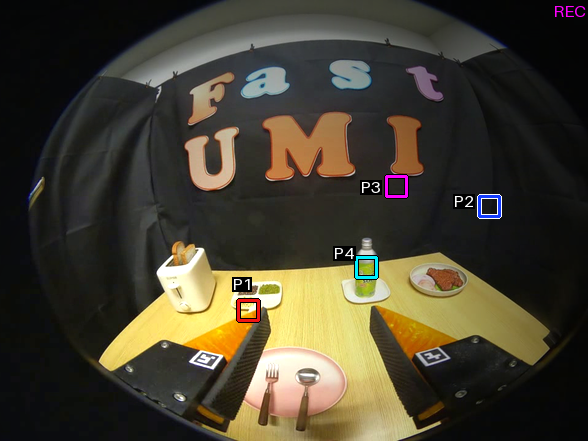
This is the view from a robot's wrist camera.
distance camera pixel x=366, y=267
around 50.0 centimetres

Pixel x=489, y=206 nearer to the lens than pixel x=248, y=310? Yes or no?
no

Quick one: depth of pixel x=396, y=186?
around 75.5 centimetres

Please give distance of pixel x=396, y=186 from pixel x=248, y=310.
around 77.8 centimetres

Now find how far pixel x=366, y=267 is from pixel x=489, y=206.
around 87.1 centimetres

